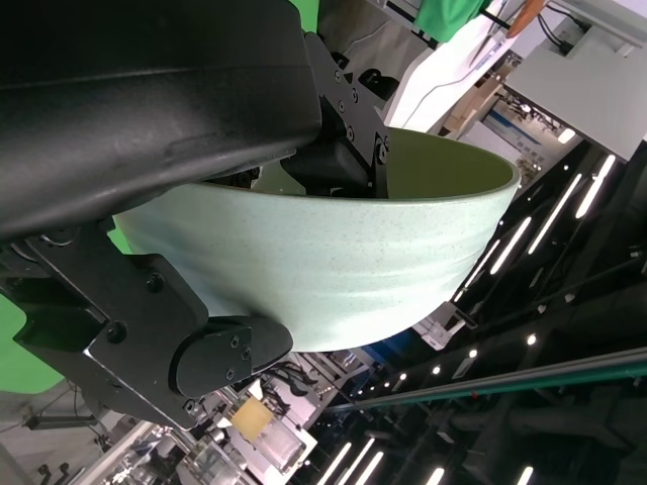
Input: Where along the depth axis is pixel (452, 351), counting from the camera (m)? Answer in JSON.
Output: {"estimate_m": 5.890}
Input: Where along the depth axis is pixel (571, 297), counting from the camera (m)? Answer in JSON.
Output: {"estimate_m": 4.182}
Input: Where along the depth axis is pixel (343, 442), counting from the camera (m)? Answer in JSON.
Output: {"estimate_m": 6.513}
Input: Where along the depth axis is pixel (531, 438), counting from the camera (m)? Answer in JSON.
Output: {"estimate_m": 4.122}
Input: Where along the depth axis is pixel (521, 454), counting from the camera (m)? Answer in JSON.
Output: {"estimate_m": 4.150}
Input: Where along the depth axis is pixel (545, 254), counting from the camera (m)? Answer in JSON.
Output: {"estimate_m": 5.219}
